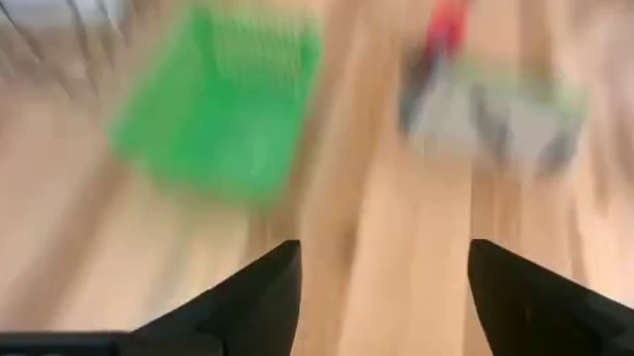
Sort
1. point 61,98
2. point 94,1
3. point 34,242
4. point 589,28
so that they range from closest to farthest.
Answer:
point 34,242, point 61,98, point 94,1, point 589,28

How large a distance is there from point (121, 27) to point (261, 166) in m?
0.190

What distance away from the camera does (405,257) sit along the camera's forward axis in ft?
1.006

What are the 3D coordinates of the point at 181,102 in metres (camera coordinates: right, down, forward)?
(-0.109, -0.061, 0.343)

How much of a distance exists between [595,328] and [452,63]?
396mm

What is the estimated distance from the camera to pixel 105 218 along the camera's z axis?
29.9 cm

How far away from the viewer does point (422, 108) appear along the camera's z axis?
379mm

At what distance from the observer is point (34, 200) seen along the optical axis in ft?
0.985

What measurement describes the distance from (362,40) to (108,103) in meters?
0.239

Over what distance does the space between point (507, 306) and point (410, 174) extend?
26.7 centimetres

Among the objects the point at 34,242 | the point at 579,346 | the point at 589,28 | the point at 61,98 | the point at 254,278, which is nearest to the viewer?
the point at 579,346

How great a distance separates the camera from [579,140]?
1.254 feet

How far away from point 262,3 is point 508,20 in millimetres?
281

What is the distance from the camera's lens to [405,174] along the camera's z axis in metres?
0.343

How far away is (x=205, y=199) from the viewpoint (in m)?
0.314

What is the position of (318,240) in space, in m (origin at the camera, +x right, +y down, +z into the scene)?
(0.002, 0.047, 0.306)

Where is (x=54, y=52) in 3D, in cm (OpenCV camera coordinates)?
(-21.8, -10.5, 36.0)

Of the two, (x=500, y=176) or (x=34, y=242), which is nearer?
(x=34, y=242)

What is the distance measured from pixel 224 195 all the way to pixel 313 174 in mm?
72

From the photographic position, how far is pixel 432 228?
32.1 centimetres

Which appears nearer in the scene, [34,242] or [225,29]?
[34,242]

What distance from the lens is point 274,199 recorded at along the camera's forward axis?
319 mm

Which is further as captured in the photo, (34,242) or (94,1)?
(94,1)
